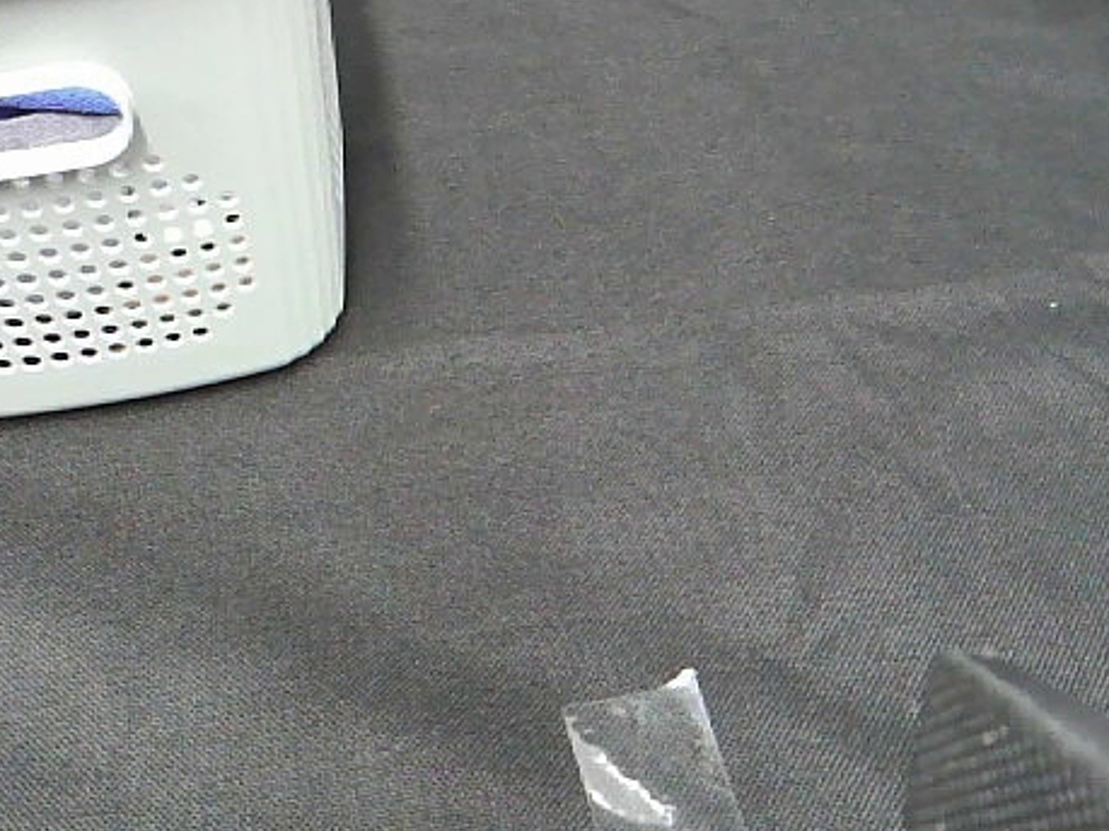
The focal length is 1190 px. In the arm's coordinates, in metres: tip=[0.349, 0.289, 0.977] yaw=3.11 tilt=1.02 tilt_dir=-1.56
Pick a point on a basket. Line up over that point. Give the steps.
Basket: pixel (39, 264)
Spot straight below the gripper: below the image
Error right in the image ≈ -0.143 m
Error up in the image ≈ 0.240 m
Image right, in the arm's axes = (cos(yaw), sin(yaw)) = (cos(3.11), sin(3.11)) = (-1.000, 0.032)
Image up, in the arm's axes = (-sin(yaw), cos(yaw)) = (-0.032, -1.000)
Move = error right × image right + error up × image up = -0.143 × (-1.000, 0.032) + 0.240 × (-0.032, -1.000) = (0.135, -0.245) m
Target = tip + move = (0.349, 0.289) + (0.135, -0.245) = (0.484, 0.044) m
Distance to move = √(0.135² + (-0.245)²) = 0.280 m
Lined up before the move (within 0.02 m)? 0.280 ≥ 0.02, so no
